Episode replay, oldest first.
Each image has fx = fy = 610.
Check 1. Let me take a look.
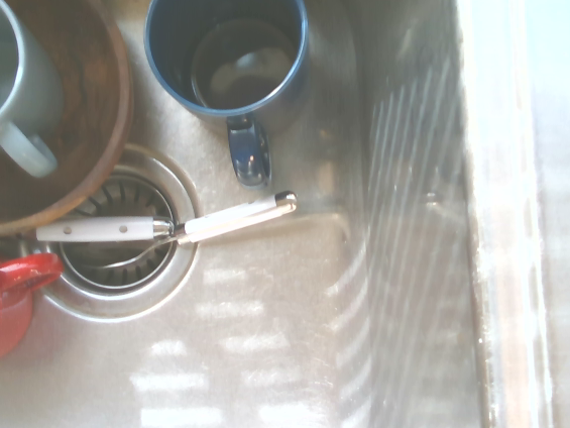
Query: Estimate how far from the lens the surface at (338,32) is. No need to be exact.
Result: Approximately 41 cm.
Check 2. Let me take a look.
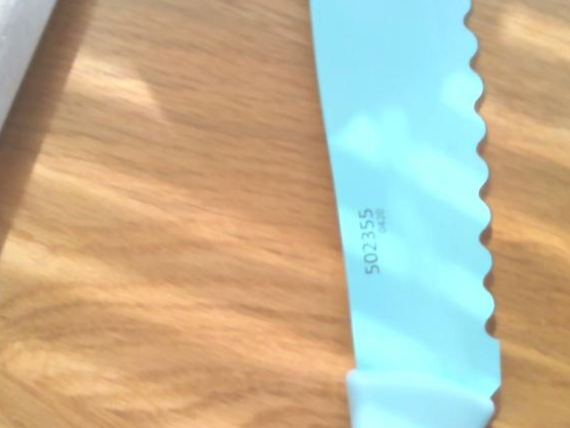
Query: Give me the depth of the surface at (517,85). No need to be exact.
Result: Approximately 14 cm.
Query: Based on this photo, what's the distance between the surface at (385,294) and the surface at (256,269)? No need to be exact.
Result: Approximately 3 cm.
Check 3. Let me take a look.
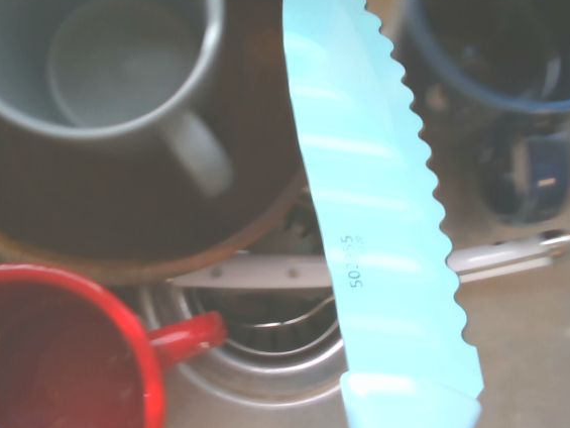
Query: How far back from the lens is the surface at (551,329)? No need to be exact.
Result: Approximately 27 cm.
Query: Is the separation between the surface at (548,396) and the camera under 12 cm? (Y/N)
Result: N.
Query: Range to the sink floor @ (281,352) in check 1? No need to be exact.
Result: Approximately 40 cm.
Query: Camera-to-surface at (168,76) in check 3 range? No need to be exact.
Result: Approximately 24 cm.
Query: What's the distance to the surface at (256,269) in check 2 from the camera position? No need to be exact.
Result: Approximately 15 cm.
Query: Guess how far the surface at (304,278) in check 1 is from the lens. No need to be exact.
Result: Approximately 41 cm.
